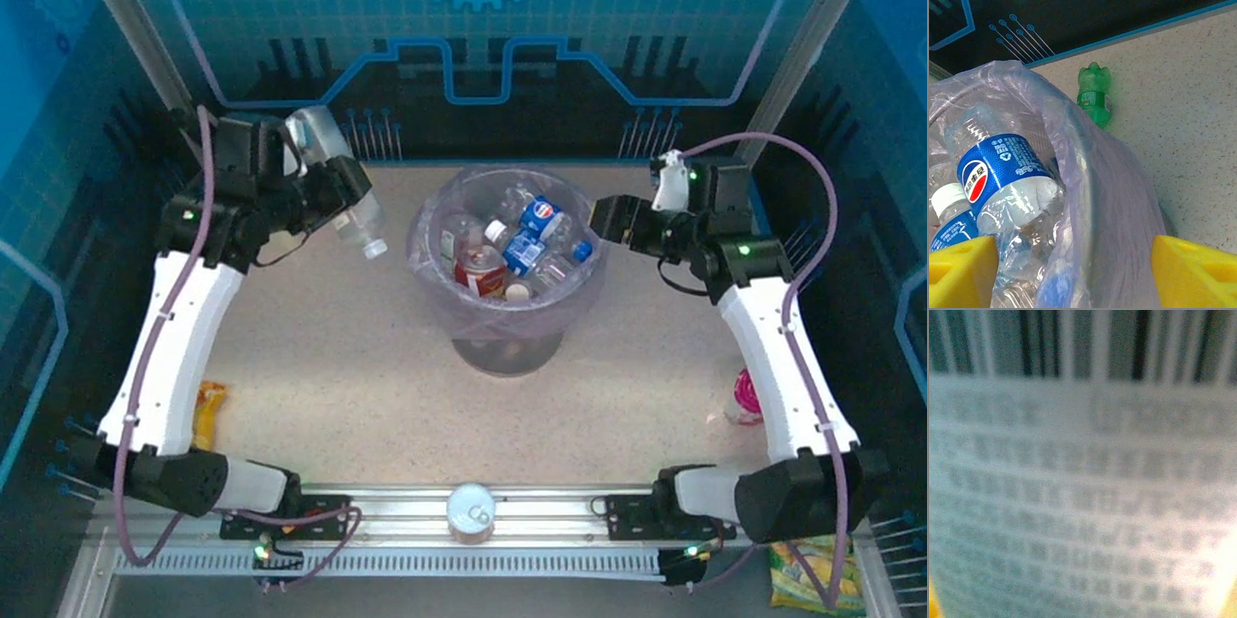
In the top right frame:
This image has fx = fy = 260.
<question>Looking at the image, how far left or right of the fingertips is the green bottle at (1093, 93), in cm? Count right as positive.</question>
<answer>3.9</answer>
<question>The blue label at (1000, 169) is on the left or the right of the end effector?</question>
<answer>left</answer>
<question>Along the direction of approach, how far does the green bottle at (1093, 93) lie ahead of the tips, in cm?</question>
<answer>37.8</answer>
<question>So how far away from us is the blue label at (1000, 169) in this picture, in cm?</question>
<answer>15.4</answer>
